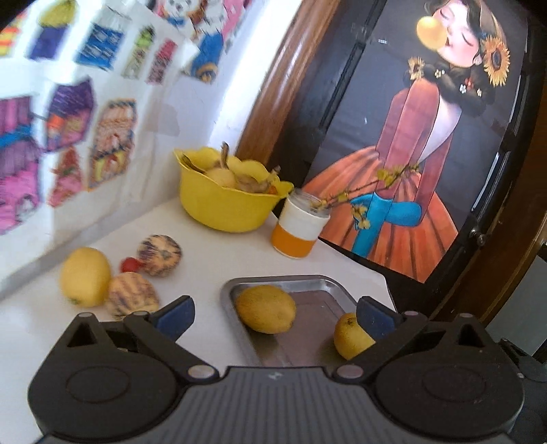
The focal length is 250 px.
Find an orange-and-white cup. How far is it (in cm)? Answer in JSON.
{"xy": [301, 224], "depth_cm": 42.1}
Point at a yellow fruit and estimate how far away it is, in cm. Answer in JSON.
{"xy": [84, 281], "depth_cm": 17.7}
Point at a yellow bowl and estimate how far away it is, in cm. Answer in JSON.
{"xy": [230, 210], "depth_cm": 38.5}
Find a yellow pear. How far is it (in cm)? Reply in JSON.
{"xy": [352, 340], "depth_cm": 26.1}
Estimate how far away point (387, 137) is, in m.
0.670
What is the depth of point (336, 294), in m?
0.385
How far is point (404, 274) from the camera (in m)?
0.852
